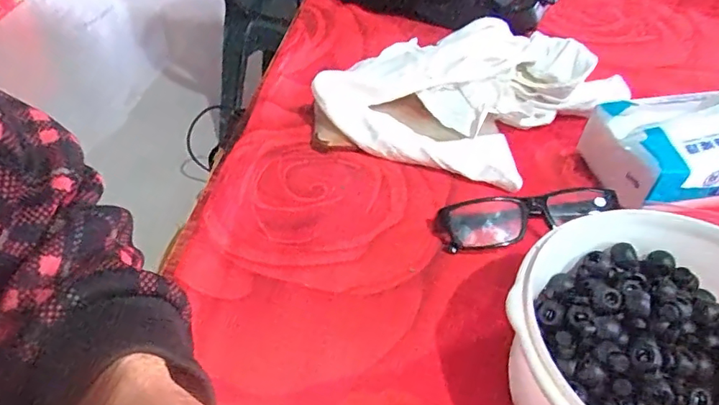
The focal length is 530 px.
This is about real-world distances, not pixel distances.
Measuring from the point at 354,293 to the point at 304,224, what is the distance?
6.9 cm

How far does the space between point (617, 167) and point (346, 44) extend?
329 millimetres

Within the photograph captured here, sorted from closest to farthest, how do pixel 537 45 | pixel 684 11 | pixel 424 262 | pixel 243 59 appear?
pixel 424 262
pixel 537 45
pixel 684 11
pixel 243 59

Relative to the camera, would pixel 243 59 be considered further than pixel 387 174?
Yes

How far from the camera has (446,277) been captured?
0.359 m

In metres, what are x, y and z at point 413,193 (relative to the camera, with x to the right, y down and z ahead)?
(0.042, -0.007, 0.418)

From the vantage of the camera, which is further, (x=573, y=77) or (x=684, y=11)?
(x=684, y=11)

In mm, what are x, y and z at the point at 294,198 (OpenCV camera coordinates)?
(-49, -3, 402)

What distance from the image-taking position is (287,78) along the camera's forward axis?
0.530 metres

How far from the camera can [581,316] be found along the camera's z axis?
0.294 m

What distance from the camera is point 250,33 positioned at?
3.525 ft

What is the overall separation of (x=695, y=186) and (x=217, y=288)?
14.00 inches

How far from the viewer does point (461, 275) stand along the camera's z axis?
0.360 metres

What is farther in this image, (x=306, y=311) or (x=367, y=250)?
(x=367, y=250)

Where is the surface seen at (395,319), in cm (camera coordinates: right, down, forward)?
(2.2, 7.4, 33.3)

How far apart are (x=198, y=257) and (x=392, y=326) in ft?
0.448

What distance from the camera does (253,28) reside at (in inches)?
42.02

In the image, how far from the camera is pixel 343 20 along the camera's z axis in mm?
638

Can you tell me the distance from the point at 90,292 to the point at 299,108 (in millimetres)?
311

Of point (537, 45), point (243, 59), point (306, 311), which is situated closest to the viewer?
point (306, 311)

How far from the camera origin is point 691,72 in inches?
23.50

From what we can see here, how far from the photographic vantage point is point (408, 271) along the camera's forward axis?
362mm

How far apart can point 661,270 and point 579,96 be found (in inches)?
8.53
